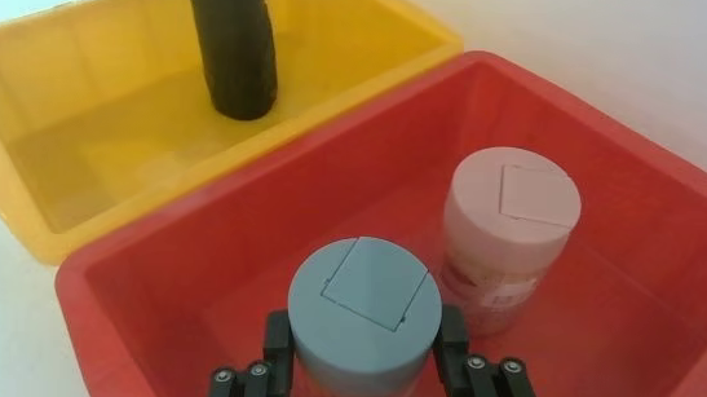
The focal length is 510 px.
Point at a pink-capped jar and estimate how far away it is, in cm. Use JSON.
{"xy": [507, 234], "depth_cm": 16.5}
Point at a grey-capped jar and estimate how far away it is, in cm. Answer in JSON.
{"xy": [361, 317], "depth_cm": 14.7}
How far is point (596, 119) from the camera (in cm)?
22.8
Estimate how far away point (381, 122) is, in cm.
23.9
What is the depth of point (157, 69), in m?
0.341
